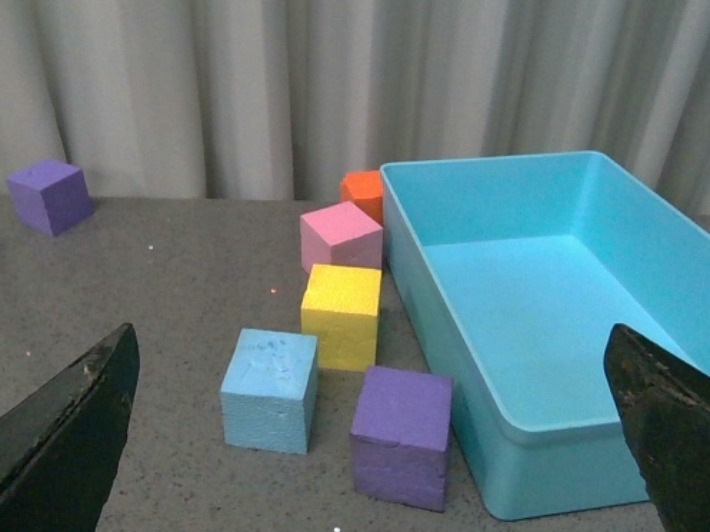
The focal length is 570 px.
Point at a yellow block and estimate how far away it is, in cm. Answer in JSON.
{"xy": [342, 315], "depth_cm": 43.2}
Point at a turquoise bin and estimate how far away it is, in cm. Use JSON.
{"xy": [485, 434], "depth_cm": 34.1}
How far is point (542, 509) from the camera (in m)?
0.35
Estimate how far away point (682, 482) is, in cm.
8.1
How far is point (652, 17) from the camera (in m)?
0.64
